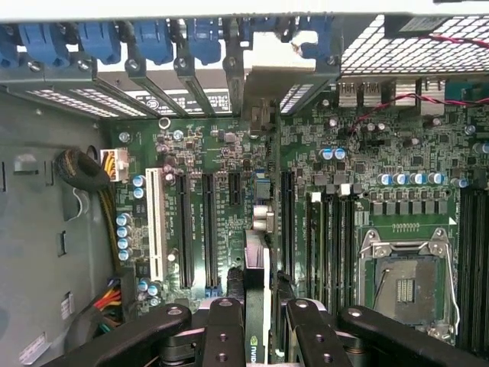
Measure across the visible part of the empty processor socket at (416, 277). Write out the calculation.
Physical size ≈ 7.3 cm
Edges: (360, 277), (448, 277)
Apparent size = 448 - 360 = 88 px
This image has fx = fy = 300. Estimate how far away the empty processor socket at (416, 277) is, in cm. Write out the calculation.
Depth = focal length · physical size / apparent size = 300 · 7.3 / 88 = 24.9 cm
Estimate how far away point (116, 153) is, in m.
0.212
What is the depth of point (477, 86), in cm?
22.2
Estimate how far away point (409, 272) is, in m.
0.241
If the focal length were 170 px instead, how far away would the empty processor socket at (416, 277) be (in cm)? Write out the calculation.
Depth = focal length · physical size / apparent size = 170 · 7.3 / 88 = 14.1 cm
